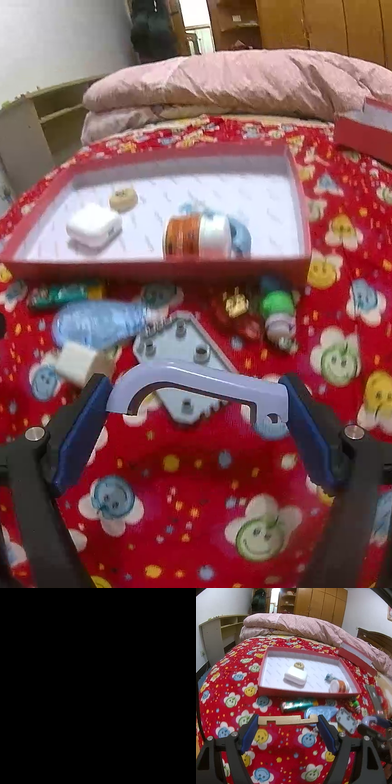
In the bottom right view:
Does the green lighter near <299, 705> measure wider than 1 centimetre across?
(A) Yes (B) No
(A) Yes
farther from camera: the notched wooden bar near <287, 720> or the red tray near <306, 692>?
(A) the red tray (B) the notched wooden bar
(A) the red tray
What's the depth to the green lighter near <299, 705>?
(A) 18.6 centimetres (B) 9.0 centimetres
(A) 18.6 centimetres
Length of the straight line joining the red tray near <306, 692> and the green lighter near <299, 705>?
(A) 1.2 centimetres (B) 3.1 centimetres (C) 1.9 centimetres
(B) 3.1 centimetres
